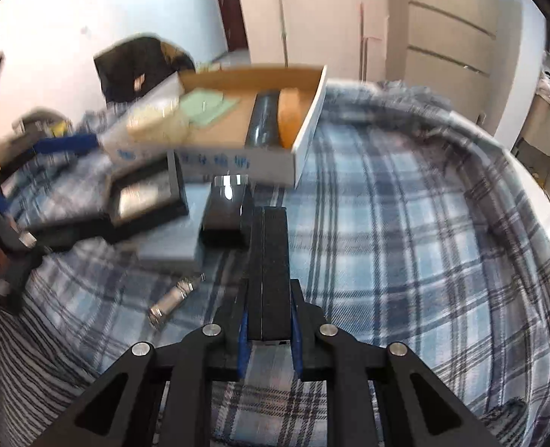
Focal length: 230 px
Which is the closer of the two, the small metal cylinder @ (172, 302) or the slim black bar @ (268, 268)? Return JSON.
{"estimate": "slim black bar"}
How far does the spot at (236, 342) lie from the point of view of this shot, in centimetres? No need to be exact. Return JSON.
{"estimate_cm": 7}
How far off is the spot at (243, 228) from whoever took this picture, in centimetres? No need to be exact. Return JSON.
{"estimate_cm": 14}
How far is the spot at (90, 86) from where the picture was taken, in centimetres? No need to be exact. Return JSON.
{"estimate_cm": 119}
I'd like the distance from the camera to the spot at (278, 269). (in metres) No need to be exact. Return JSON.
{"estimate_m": 0.11}
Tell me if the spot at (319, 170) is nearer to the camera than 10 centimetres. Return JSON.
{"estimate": false}
